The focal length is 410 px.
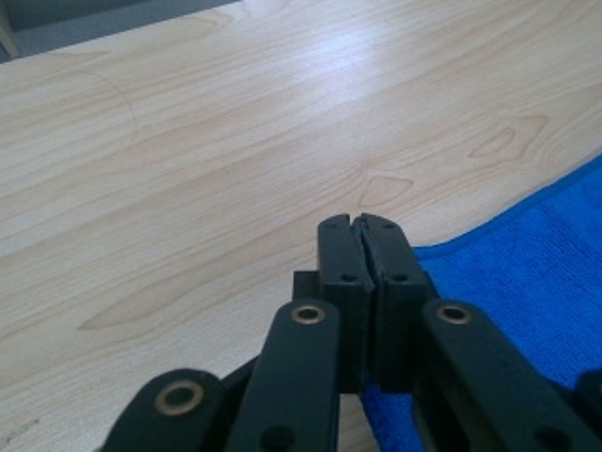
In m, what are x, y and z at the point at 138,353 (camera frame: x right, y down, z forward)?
(-0.060, 0.047, 0.152)

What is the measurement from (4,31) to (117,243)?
51.23 inches

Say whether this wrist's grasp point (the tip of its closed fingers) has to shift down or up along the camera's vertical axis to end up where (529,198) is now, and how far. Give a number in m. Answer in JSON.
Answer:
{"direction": "up", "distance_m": 0.021}

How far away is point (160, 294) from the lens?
165 mm

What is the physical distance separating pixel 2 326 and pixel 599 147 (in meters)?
0.293

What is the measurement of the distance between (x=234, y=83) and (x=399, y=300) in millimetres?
193

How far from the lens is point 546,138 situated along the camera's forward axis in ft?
0.718

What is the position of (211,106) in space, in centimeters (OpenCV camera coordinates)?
(-4.9, -6.6, 22.6)

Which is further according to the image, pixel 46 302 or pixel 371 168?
pixel 371 168

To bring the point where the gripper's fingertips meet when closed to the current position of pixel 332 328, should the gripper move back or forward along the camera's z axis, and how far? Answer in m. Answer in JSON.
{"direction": "back", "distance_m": 0.043}

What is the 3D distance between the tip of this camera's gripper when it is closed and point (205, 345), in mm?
74

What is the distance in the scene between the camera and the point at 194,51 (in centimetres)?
25.2

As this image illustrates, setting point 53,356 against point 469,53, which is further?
point 469,53

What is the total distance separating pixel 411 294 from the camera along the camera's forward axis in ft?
0.263

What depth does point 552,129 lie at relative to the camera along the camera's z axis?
223 millimetres

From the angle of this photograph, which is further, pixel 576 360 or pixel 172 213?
pixel 172 213

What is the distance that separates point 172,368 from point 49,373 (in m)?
0.043

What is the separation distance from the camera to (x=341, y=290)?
3.21 inches

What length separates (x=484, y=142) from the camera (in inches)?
8.50

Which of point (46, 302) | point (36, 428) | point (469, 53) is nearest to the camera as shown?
point (36, 428)

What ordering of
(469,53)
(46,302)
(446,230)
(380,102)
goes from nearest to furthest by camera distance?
1. (46,302)
2. (446,230)
3. (380,102)
4. (469,53)

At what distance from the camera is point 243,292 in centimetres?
16.6

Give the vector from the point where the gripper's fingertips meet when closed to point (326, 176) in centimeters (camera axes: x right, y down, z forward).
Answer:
(0.0, -3.2, 8.7)

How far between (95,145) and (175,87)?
0.056 m

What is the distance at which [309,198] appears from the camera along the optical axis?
193mm

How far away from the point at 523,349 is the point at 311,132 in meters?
0.141

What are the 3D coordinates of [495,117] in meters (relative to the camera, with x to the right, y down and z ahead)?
(0.110, -0.061, 0.227)
